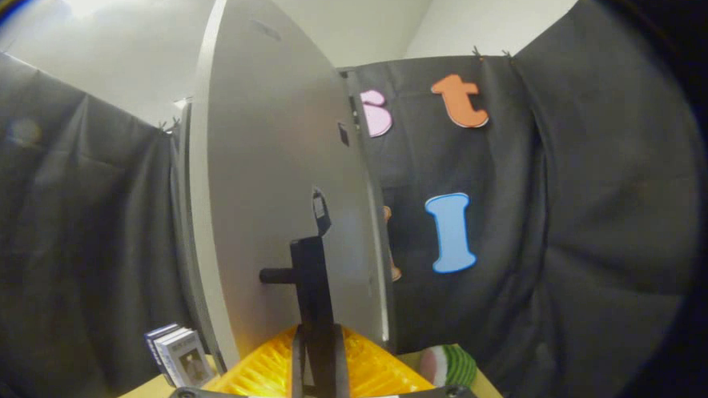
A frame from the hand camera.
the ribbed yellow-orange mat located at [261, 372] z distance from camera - 79 mm
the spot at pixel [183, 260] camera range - 970 mm
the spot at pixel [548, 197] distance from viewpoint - 792 mm
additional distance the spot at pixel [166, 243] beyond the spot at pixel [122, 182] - 185 mm
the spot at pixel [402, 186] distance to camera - 933 mm
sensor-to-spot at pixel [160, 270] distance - 850 mm
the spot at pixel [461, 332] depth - 859 mm
